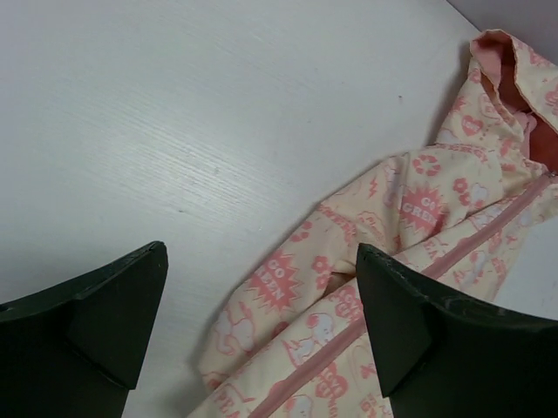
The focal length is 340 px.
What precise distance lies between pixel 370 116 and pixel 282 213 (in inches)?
6.51

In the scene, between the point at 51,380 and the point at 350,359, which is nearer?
the point at 51,380

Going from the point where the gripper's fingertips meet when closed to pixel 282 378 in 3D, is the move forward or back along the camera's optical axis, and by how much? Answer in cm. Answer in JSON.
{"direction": "forward", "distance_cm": 13.6}

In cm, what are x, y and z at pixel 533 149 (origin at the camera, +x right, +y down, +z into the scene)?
(37.4, -9.0, 48.5)

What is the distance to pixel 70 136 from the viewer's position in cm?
28.3

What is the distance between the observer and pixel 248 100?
0.348 m

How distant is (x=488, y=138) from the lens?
0.424 meters

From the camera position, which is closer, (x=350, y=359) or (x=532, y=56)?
(x=350, y=359)

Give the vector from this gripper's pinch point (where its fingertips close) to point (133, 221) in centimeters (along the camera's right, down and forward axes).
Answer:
(-11.8, -0.8, 15.4)

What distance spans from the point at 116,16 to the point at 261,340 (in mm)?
320

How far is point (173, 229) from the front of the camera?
0.318 meters

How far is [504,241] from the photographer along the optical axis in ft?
1.379

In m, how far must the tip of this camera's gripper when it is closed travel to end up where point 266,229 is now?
0.207

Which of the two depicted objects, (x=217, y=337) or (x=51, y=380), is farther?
(x=217, y=337)

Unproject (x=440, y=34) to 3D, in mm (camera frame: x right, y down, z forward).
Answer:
(230, -243, 462)

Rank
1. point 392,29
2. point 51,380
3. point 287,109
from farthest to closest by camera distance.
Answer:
1. point 392,29
2. point 287,109
3. point 51,380

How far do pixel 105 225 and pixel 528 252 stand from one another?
0.612m

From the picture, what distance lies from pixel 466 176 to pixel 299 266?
0.220 m

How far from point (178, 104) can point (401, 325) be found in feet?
0.945

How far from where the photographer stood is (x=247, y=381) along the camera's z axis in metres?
0.280

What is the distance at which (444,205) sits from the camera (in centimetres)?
37.3

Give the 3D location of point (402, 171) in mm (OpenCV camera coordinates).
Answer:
(147, -46, 385)

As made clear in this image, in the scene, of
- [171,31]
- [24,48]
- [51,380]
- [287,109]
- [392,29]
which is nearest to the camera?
[51,380]

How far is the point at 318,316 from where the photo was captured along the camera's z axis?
31.7 cm

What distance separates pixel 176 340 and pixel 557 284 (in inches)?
24.91

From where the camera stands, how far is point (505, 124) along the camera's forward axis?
41.8cm

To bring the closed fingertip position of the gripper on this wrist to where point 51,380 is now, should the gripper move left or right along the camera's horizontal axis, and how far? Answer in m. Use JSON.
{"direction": "left", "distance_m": 0.043}
